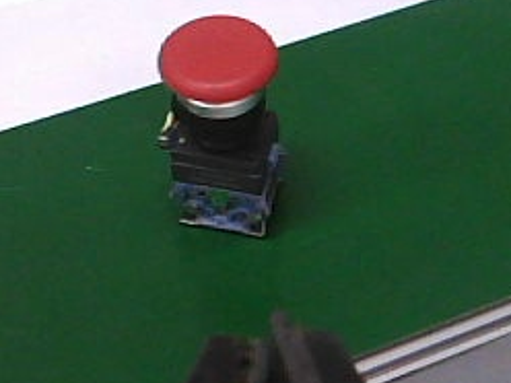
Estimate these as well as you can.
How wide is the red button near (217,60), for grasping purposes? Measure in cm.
My estimate is 3.6 cm.
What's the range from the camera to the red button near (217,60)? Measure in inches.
Roughly 12.0 in from the viewpoint.
